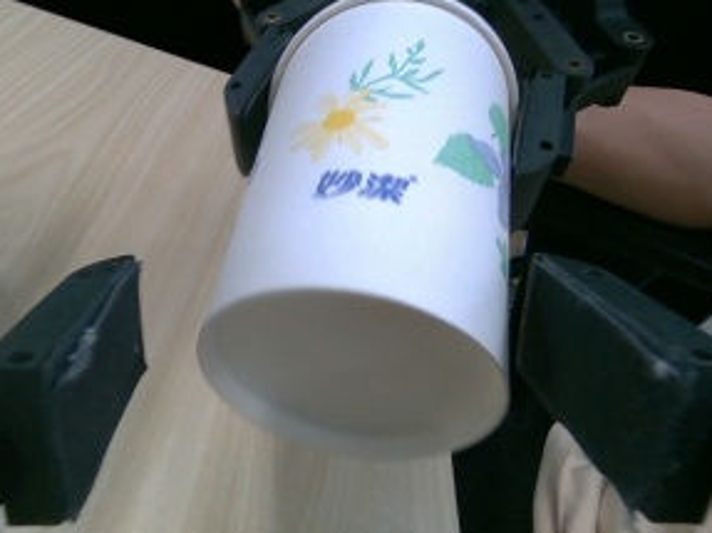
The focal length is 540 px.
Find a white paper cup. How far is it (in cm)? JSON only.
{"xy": [351, 345], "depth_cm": 9.1}
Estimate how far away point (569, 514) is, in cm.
29.7
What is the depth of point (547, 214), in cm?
37.2
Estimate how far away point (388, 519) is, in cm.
21.3
